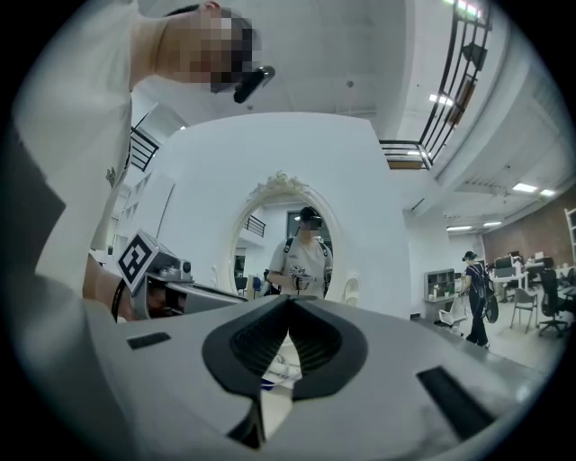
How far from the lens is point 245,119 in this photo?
999 millimetres

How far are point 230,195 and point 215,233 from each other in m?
0.223

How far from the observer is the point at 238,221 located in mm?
633

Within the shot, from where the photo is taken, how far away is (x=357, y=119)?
65.1 centimetres

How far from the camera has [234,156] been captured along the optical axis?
830mm

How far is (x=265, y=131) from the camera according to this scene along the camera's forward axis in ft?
2.716

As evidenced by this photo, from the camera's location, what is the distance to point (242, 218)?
2.094 ft

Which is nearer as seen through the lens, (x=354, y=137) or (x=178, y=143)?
(x=354, y=137)

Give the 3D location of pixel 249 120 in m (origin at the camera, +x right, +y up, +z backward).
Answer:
(-0.334, 0.920, -0.964)

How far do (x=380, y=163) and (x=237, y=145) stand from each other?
0.922 meters

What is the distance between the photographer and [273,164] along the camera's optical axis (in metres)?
0.681

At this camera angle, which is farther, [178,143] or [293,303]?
[178,143]

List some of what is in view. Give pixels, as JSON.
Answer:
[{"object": "person", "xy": [475, 298]}, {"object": "mirror", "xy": [288, 244]}]

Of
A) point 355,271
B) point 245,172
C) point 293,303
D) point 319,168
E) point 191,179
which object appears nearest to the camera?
point 293,303

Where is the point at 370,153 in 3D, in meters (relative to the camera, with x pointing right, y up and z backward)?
(0.395, 0.359, -0.554)

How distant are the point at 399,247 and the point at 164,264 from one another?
25.24 inches

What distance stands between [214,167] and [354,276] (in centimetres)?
106.4

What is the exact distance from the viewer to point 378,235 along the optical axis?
440mm
